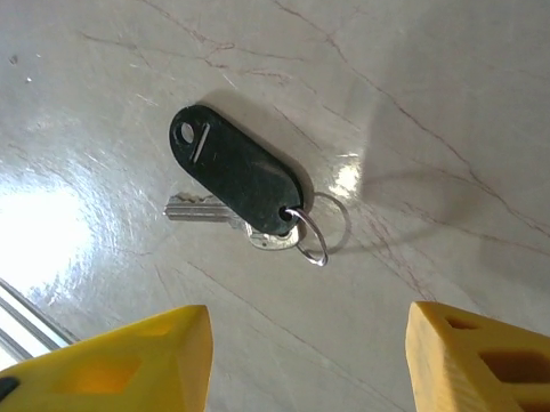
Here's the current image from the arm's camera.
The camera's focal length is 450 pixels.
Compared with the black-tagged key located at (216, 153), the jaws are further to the right in the image.
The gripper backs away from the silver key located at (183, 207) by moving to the right.
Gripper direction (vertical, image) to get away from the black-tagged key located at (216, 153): down.
